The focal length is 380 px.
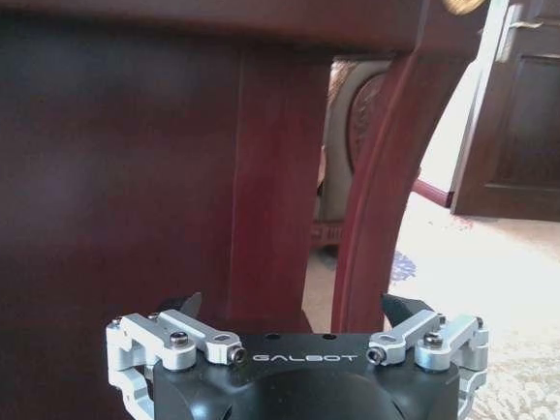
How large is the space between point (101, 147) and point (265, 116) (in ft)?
1.051

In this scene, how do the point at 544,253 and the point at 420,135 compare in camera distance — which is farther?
the point at 544,253

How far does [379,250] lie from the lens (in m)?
0.497

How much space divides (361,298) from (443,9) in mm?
349

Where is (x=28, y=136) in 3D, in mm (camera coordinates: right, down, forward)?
(-454, -132, 672)

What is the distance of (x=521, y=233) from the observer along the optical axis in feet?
5.854

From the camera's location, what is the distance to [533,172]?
1.901m

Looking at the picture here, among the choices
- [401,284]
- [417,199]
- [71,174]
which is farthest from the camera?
[417,199]

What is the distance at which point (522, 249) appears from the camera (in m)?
1.609

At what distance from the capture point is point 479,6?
1.138 feet

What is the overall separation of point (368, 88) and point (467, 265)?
76.9cm

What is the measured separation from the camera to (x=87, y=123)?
690mm

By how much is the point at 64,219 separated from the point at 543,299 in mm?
1392

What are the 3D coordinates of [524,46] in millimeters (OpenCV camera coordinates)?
(1101, -736, 1713)

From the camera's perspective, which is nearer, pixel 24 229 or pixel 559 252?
pixel 24 229

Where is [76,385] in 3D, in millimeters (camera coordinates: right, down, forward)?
(-369, 318, 670)

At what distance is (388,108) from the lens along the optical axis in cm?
40.3

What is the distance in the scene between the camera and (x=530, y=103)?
1.794 m

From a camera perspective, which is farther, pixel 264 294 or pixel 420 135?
pixel 264 294

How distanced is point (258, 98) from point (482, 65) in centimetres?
154.4

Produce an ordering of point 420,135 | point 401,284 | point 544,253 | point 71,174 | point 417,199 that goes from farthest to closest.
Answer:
1. point 417,199
2. point 544,253
3. point 401,284
4. point 71,174
5. point 420,135

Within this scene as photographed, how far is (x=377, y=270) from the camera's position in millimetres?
507

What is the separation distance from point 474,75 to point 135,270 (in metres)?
1.839
